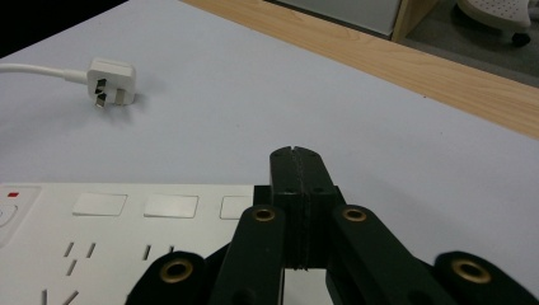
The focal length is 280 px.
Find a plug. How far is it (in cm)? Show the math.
Location: (111, 75)
Endpoints: (111, 60), (111, 102)
Size in the image = 102 - 60 = 42 px
Physical size ≈ 3.6 cm
Depth = focal length × physical size / size in the image = 280 × 3.6 / 42 = 24.0 cm
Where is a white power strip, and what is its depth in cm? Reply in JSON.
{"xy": [87, 233], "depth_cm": 15.2}
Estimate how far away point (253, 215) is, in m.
0.070
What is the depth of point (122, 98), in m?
0.241
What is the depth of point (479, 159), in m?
0.191
